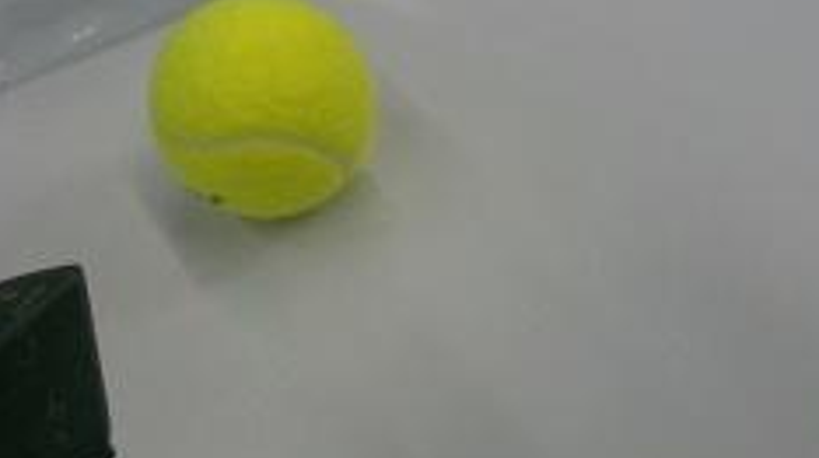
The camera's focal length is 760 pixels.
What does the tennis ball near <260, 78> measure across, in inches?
2.4 inches
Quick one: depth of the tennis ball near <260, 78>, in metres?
0.200 metres
